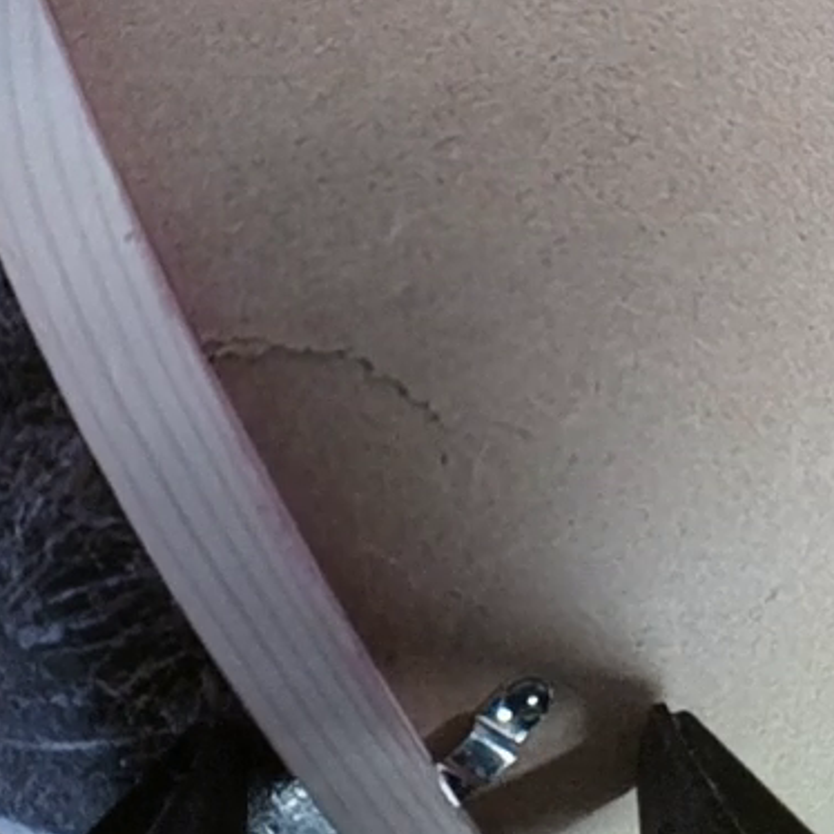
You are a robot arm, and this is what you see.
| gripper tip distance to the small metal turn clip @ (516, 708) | 1.2 cm |
